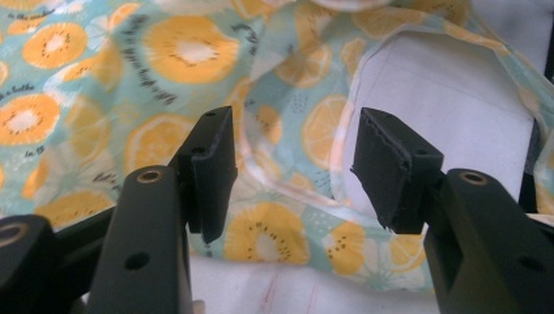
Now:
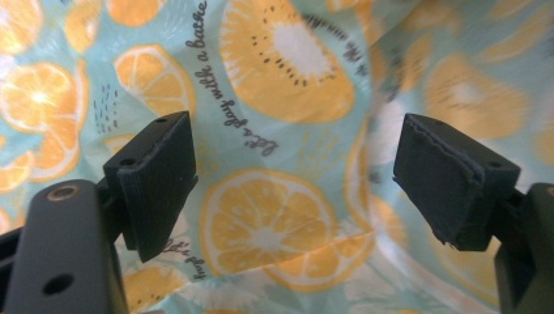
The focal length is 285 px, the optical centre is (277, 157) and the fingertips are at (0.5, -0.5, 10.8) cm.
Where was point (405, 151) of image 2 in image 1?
[360, 143]
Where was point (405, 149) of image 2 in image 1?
[360, 141]
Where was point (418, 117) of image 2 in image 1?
[371, 110]
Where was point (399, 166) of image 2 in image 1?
[356, 158]
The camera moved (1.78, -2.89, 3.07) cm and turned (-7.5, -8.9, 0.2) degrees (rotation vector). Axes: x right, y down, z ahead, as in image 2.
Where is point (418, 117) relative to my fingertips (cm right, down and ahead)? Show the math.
Match in image 1: (371, 110)
Lens distortion: small
With the camera's turn undone = (371, 110) rotated by (7.5, 8.9, -0.2) degrees = (427, 65)
Disparity in y = 65 - 117 = -52 px
Pixels from centre = 65 - 157 = -92 px
Depth = (focal length * move down - pixels from centre * move ahead) / disparity = (285 * (-2.89) - (-92) * 3.07) / (-52) = (-823.65 - (-282.44)) / (-52) = -541.21 / (-52) = 10.4 cm
Right of the camera = (x - centre x) * depth / focal length = (418 - 277) * 10.4 / 285 = 5.1 cm
Down from the camera = (y - centre y) * depth / focal length = (117 - 157) * 10.4 / 285 = -1.5 cm
From the fingertips = (right, down, depth) - fingertips = (5.1, -1.5, 10.4) - (0.5, -0.5, 10.8) = (4.6, -1.0, -0.4) cm
If I closed now, would that point be between the fingertips? maybe
